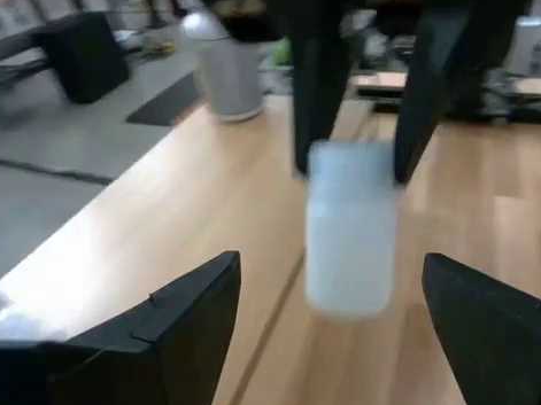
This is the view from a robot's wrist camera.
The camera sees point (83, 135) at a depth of 286.2cm.
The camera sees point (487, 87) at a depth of 59.3cm.
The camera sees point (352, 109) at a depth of 39.1cm.
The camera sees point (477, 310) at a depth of 7.6cm.
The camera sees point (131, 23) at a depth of 434.5cm.
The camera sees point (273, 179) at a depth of 33.1cm.
